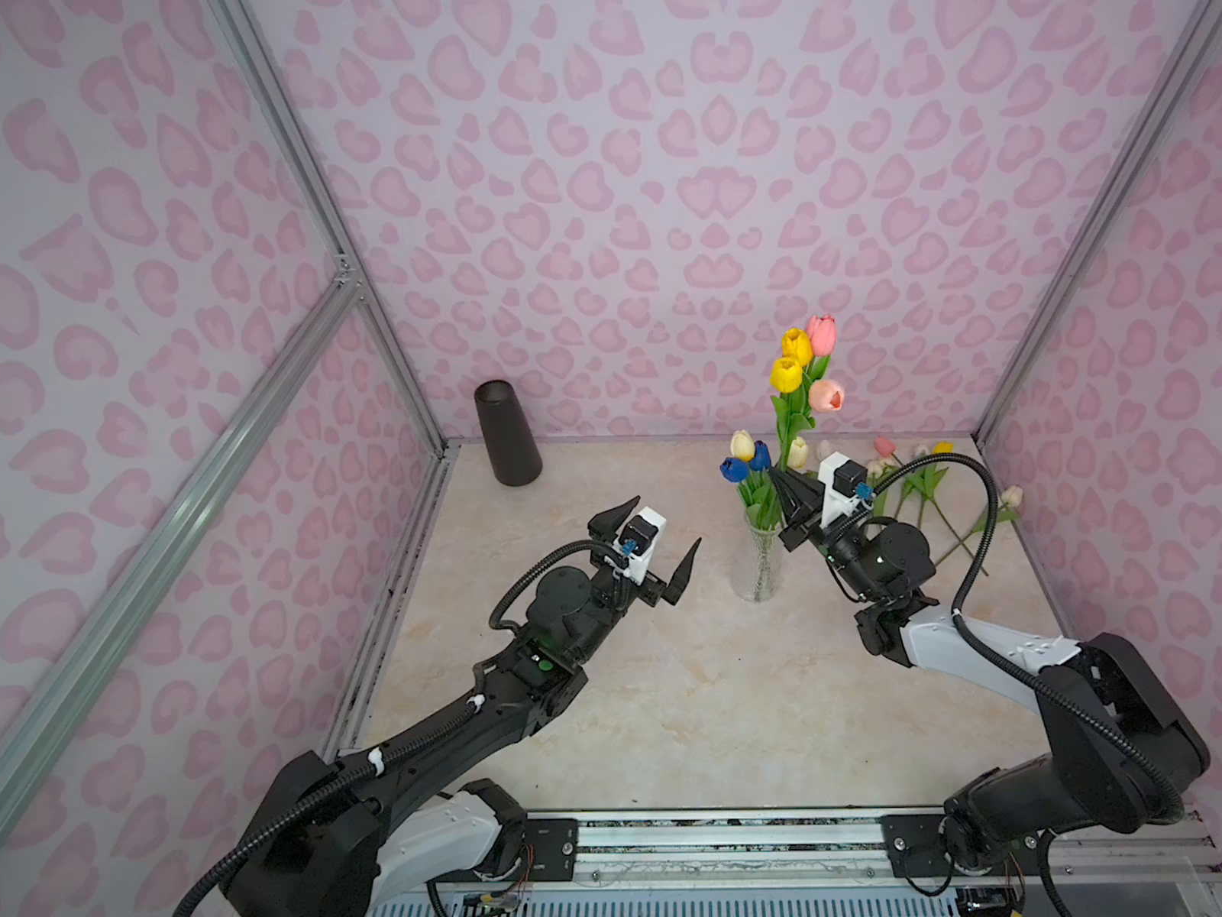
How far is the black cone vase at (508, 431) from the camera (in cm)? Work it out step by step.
Real size ≈ 22.6 cm
Endpoints: (493, 377), (524, 485)
Size in the image = √((524 - 493)² + (485 - 377)²) = 112 px
Focal length ≈ 570 px
Depth = focal length · real size / size in the image = 570 · 22.6 / 112 = 115.0 cm
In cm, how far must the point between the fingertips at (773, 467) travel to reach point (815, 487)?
6.8
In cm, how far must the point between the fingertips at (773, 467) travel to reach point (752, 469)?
6.9
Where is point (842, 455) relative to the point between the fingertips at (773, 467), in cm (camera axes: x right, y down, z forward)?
6.5, -1.1, -9.7
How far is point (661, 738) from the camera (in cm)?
84.4
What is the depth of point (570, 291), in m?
1.000
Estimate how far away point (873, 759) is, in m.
0.827
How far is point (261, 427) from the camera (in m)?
0.720
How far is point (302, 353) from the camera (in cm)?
79.3
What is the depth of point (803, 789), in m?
0.805
